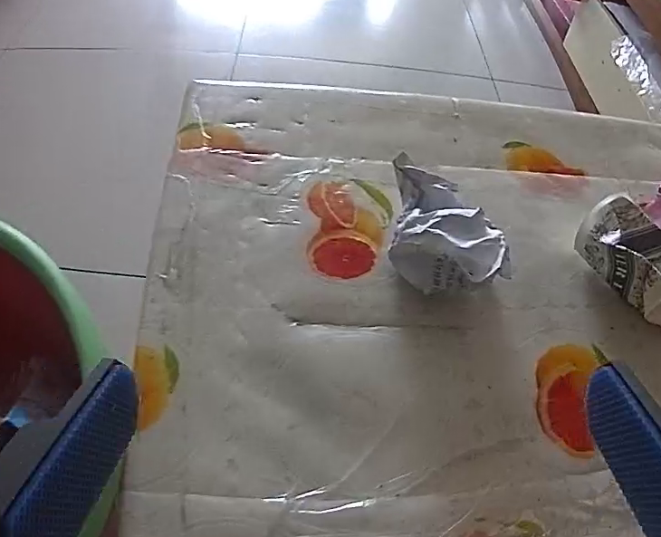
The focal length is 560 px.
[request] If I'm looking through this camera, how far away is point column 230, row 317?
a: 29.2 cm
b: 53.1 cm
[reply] a
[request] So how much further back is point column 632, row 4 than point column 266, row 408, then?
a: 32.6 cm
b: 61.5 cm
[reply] b
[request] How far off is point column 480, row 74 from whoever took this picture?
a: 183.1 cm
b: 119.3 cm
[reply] b
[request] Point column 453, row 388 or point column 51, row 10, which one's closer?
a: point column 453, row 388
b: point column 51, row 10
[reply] a
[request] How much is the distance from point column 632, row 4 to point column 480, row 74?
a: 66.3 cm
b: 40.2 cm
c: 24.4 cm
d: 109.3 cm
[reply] b
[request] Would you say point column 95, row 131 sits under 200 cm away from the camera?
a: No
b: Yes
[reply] b
